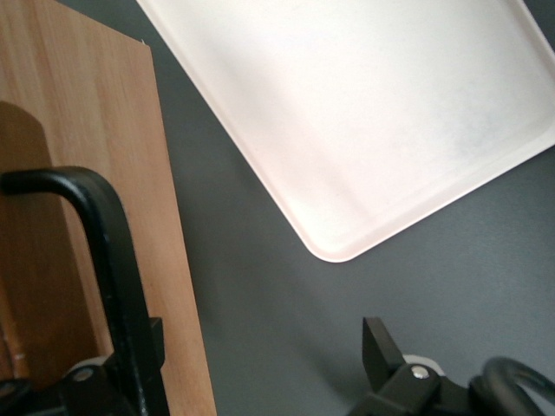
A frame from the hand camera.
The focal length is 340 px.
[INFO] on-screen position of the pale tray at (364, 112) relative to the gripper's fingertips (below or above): Above.
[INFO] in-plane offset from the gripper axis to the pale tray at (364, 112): Right: 88 millimeters; up: 123 millimeters.
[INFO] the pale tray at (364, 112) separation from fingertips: 235 millimeters.
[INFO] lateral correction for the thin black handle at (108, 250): Left.
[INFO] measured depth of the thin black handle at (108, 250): 95 millimeters.
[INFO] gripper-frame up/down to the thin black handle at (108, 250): Up: 48 millimeters.
